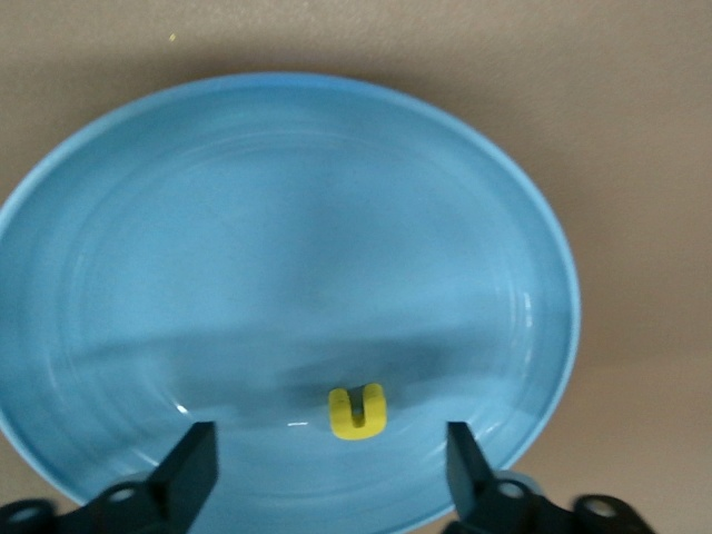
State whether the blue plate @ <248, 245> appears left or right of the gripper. left
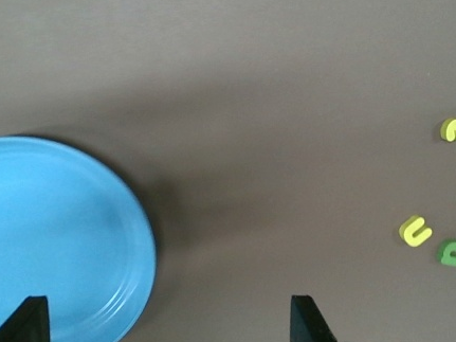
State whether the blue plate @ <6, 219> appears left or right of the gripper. left
